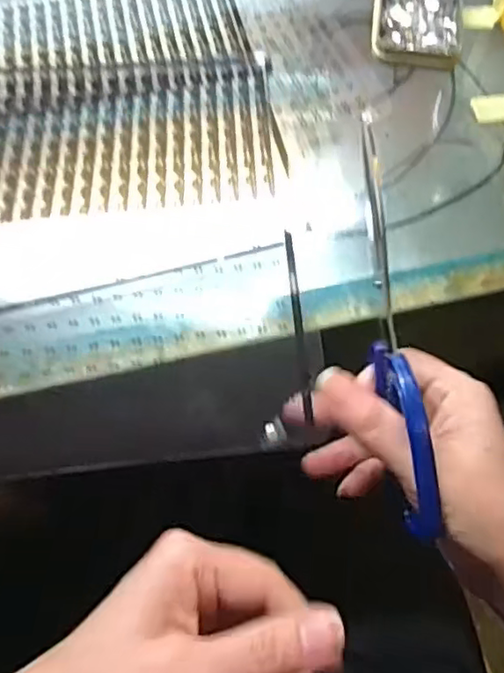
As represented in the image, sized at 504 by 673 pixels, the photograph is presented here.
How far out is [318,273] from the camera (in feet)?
1.054

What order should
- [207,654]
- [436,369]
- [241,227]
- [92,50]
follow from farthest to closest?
[92,50] → [241,227] → [436,369] → [207,654]

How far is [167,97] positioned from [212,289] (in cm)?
13.3

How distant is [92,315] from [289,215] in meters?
0.114

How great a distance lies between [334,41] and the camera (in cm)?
37.8

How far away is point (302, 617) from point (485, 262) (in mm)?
191

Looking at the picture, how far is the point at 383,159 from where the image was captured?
20.77 inches

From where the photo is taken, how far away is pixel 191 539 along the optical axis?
28.3cm

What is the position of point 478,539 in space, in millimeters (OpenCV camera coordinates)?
(93, 79, 263)

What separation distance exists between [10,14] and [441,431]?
0.370 metres

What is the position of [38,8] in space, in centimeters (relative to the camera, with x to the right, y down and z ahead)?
(-14.6, -22.2, 38.4)

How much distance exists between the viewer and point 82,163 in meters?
0.343

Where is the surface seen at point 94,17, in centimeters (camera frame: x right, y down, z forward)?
(-10.8, -21.7, 38.3)

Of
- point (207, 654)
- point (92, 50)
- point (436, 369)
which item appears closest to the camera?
point (207, 654)

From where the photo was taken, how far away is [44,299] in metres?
0.319

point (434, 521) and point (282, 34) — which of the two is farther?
point (282, 34)

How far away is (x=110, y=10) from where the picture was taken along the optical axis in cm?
38.5

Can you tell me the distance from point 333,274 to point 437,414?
8.7 cm

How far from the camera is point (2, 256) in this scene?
32.6cm

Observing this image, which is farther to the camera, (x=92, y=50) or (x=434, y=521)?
(x=92, y=50)

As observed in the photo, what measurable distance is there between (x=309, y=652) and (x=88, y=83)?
317 millimetres

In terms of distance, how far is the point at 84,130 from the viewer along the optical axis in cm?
35.1

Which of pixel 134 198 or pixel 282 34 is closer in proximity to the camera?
pixel 134 198
